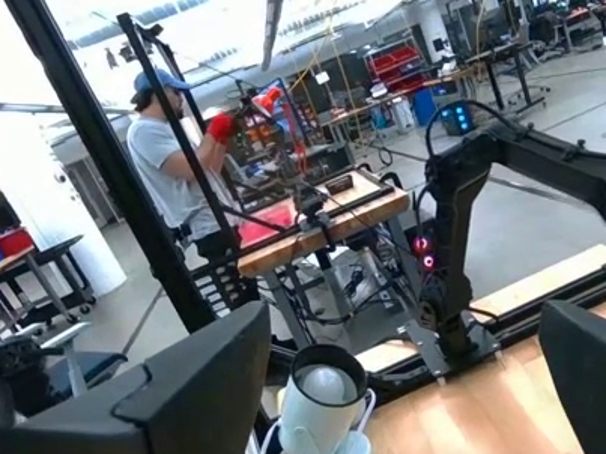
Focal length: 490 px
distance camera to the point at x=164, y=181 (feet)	8
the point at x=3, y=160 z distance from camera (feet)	18
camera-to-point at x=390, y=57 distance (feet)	18
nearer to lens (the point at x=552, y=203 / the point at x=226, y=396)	point at x=226, y=396
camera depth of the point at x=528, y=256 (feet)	9
